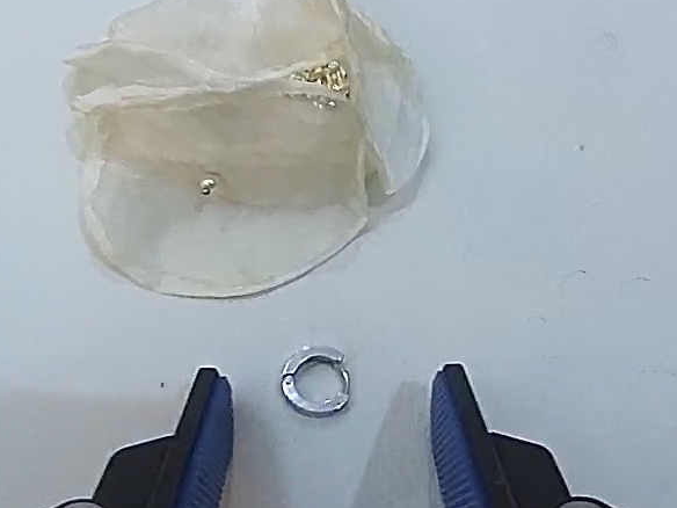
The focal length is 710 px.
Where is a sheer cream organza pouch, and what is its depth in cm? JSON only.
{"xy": [245, 121], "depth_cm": 13.3}
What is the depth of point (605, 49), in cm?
18.0
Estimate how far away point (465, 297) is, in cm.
14.3
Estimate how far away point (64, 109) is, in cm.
15.8
